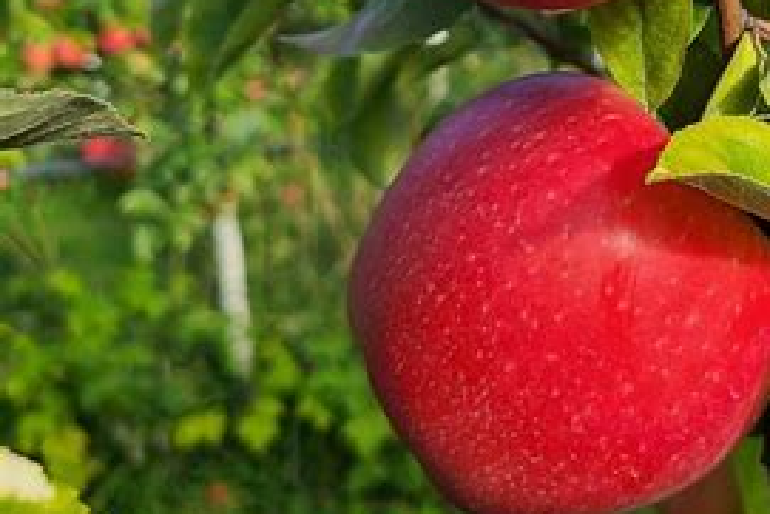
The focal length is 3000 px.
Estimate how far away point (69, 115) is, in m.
0.456
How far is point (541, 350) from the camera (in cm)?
54.4
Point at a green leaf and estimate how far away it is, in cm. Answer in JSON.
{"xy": [762, 180], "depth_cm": 51.3}
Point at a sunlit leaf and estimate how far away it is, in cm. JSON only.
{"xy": [646, 38], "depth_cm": 56.5}
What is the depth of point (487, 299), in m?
0.548
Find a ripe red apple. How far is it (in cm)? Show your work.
Location: (561, 308)
Endpoints: (458, 115), (663, 495)
Apparent span = √((663 - 458)² + (495 - 115)²) = 432 px
Real span ≈ 7.9 cm
Distance = focal length · real span / apparent span = 3000 · 7.9 / 432 = 54.9 cm
